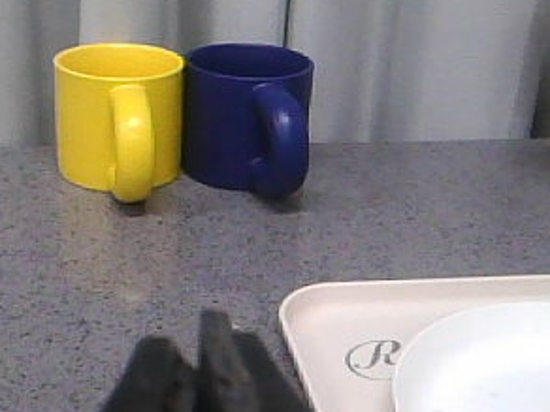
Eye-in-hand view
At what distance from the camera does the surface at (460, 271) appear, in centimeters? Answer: 54.4
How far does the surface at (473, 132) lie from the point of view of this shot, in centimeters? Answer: 74.5
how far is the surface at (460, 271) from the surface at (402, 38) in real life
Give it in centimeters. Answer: 23.7
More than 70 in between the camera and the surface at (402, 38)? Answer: No.
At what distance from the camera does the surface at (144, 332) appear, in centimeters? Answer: 46.4
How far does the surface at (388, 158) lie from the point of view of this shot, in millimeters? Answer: 703
